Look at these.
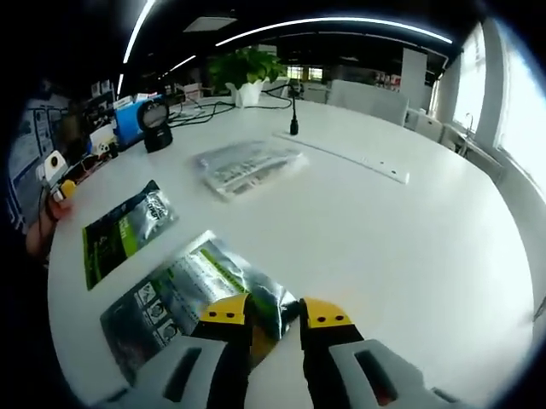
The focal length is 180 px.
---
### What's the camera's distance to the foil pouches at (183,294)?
Around 116 millimeters.

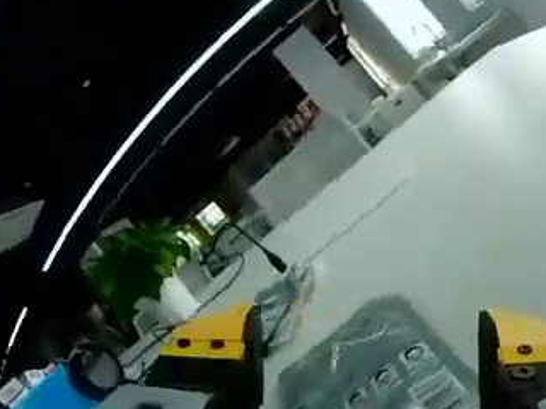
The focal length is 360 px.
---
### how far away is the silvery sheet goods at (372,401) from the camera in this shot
Close to 164 millimeters.

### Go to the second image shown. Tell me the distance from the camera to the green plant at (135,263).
Somewhere near 909 millimeters.

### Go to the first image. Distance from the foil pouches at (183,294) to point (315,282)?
The distance is about 107 millimeters.

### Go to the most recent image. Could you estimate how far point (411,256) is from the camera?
Close to 276 millimeters.

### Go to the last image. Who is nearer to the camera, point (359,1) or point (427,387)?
Point (427,387) sits closer.

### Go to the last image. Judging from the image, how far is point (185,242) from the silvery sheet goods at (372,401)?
Best guess: 910 millimeters.

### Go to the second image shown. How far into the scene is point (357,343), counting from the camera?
I'd say 223 millimeters.

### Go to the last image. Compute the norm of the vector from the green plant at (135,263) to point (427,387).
The distance is about 885 millimeters.

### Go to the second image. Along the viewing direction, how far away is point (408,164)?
I'd say 526 millimeters.

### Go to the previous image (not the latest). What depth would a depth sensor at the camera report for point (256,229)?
Roughly 176 millimeters from the viewpoint.

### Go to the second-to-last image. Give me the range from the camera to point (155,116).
I'd estimate 308 millimeters.

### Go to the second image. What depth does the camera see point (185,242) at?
Point (185,242) sits about 1024 millimeters away.

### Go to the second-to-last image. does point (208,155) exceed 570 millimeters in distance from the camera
Nope.

